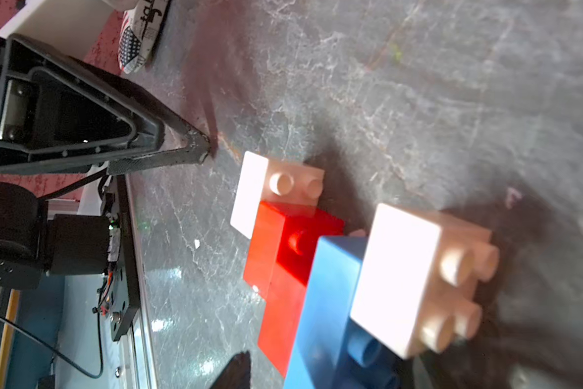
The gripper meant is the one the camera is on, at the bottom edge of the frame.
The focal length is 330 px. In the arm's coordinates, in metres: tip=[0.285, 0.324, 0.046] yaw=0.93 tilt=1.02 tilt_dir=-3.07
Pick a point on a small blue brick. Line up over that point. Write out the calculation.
Small blue brick: at (340, 375)
Spot straight below the gripper: (333, 374)
Offset right in the picture ≈ 0.001 m
Offset up in the picture ≈ -0.001 m
Picture right, in the arm's axes = (cos(yaw), sin(yaw)) = (cos(0.93), sin(0.93)) = (0.598, 0.802)
Picture up, in the arm's axes = (-sin(yaw), cos(yaw)) = (-0.802, 0.598)
Move = offset right * picture right + offset up * picture up = 0.001 * (0.598, 0.802) + (-0.001) * (-0.802, 0.598) = (0.001, 0.000) m
Target = tip + move = (0.285, 0.324) + (0.001, 0.000) = (0.286, 0.324) m
Length of the move = sqrt(0.001^2 + 0.000^2) = 0.001 m
Already lined up (within 0.02 m)? 0.001 < 0.02, so yes
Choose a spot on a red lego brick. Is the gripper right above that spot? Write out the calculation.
Red lego brick: at (287, 291)
Spot straight below the gripper: (333, 374)
Offset right in the picture ≈ -0.023 m
Offset up in the picture ≈ 0.020 m
Picture right, in the arm's axes = (cos(yaw), sin(yaw)) = (cos(0.93), sin(0.93)) = (0.598, 0.802)
Picture up, in the arm's axes = (-sin(yaw), cos(yaw)) = (-0.802, 0.598)
Move = offset right * picture right + offset up * picture up = -0.023 * (0.598, 0.802) + 0.020 * (-0.802, 0.598) = (-0.030, -0.006) m
Target = tip + move = (0.285, 0.324) + (-0.030, -0.006) = (0.255, 0.318) m
Length of the move = sqrt((-0.030)^2 + (-0.006)^2) = 0.031 m
Lined up (within 0.02 m)? 0.031 >= 0.02, so no
